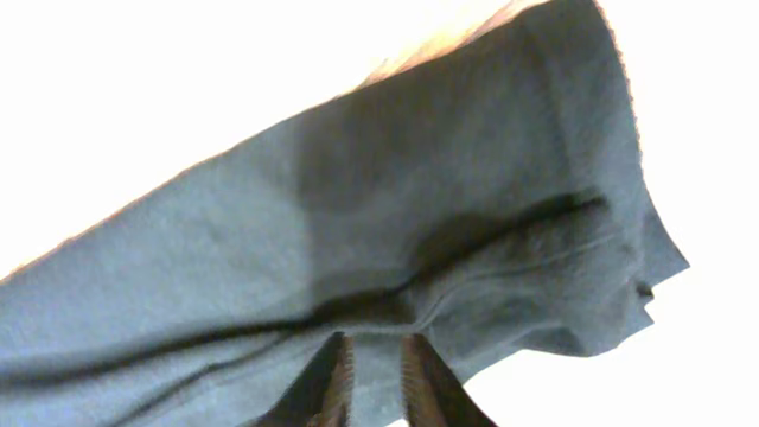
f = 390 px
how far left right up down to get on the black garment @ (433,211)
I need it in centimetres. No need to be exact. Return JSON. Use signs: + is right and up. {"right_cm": 2, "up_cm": 1}
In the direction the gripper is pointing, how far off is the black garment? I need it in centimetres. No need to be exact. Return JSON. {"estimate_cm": 6}
